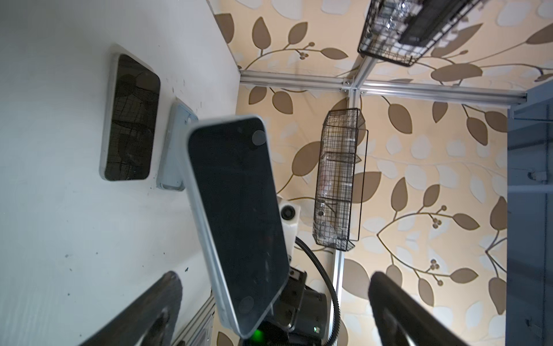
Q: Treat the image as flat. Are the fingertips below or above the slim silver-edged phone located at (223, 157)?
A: Below.
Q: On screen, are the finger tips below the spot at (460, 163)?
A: Yes.
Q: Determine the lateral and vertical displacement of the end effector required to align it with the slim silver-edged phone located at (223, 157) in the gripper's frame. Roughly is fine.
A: 0.03 m to the left, 0.04 m up.
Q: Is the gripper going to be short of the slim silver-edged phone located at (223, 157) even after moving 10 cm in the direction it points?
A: No.
